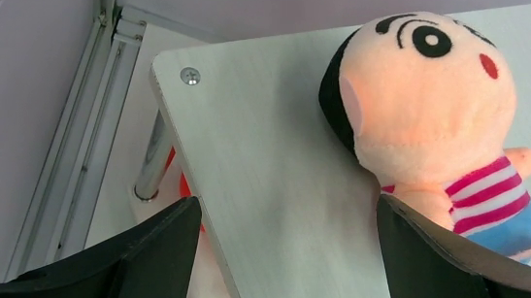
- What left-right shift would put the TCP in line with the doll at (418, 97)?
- 0.060 meters right
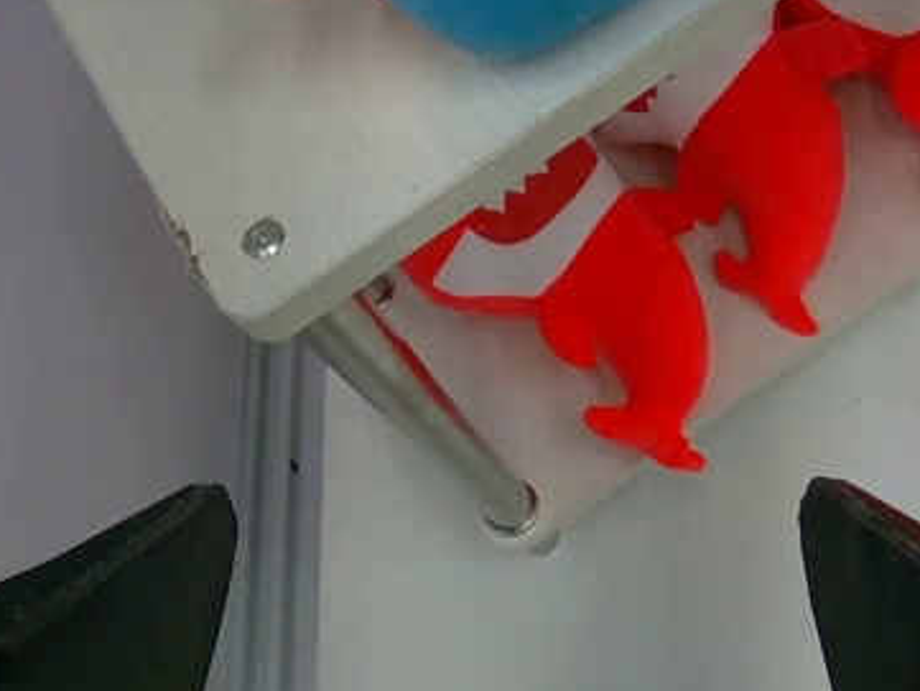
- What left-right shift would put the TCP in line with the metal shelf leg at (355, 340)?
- 0.049 meters left
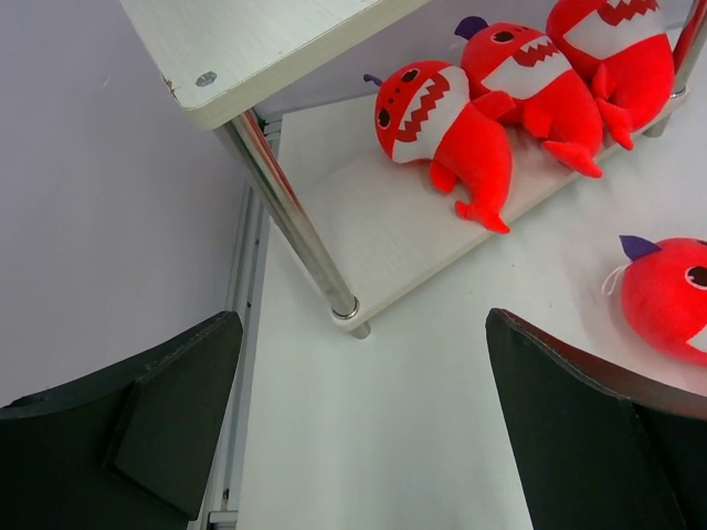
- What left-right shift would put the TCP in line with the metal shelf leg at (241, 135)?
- 0.071 meters left
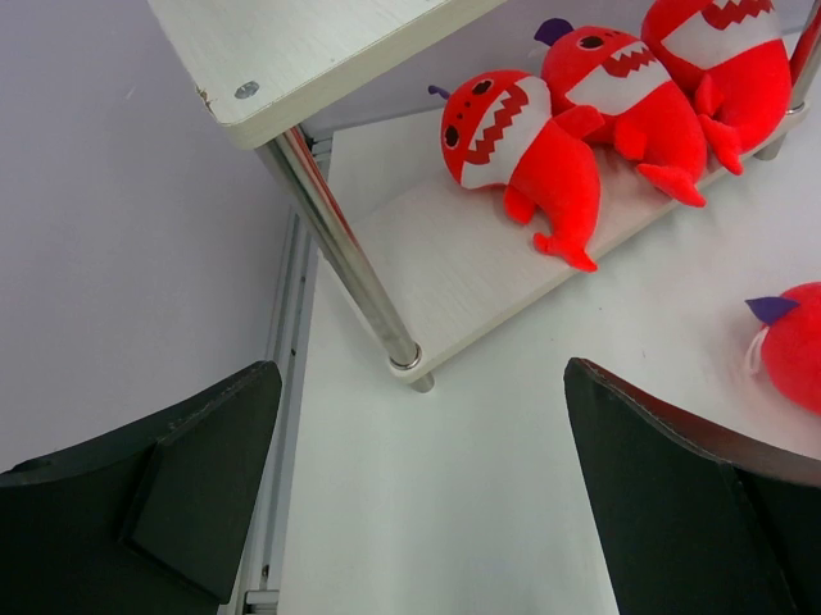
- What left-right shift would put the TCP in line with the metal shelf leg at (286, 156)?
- 0.068 meters left
